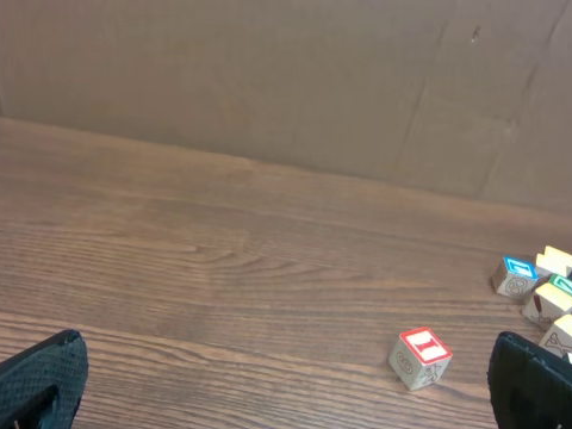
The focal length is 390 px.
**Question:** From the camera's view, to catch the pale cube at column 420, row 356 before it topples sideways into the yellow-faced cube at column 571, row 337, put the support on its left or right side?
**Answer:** Right

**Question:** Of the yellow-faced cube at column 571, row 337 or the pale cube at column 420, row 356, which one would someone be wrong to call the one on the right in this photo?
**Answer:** The pale cube

